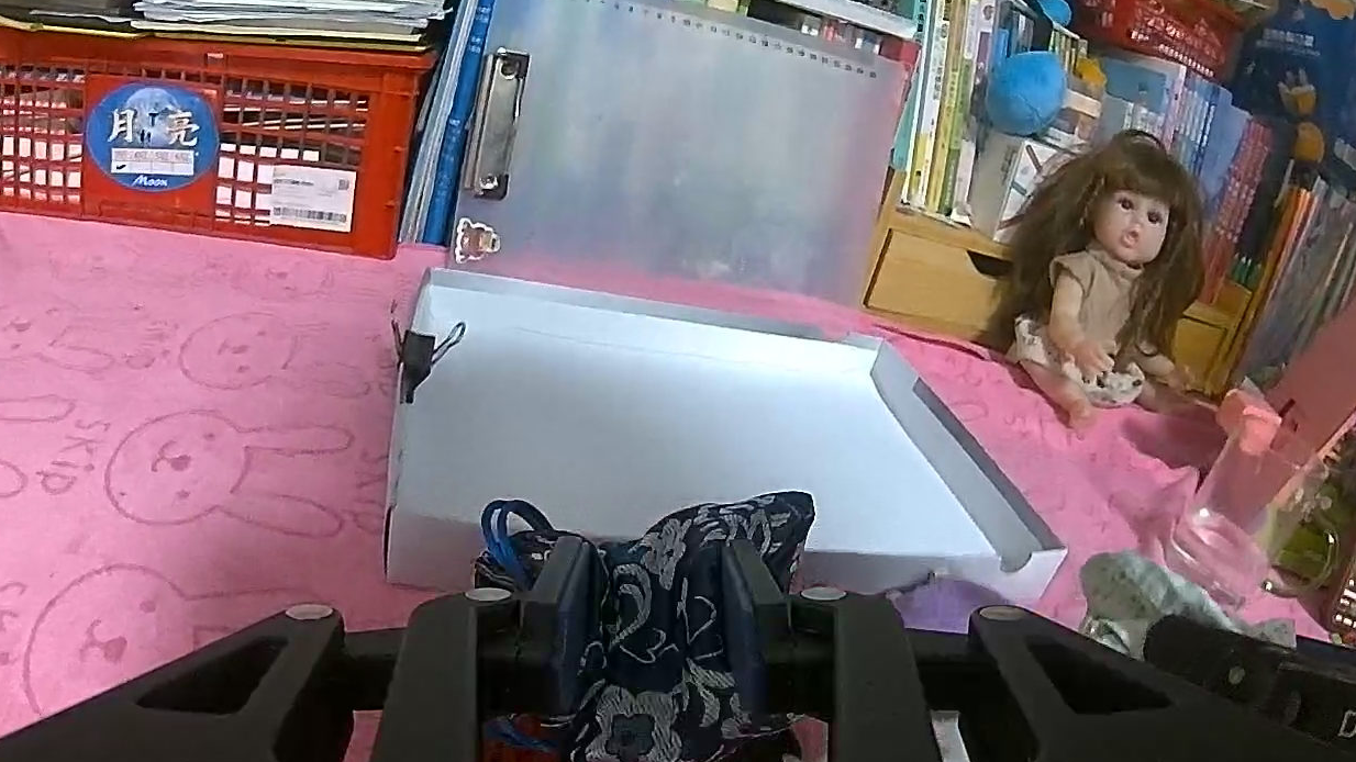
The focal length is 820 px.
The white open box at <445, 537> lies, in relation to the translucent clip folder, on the left side of it in the image.
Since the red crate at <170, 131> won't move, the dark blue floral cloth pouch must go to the left in the image to meet it.
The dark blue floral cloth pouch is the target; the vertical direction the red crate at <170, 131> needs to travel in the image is down.
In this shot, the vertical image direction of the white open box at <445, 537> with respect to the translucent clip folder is down.
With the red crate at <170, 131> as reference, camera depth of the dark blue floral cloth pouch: closer.
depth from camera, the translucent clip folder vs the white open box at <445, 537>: farther
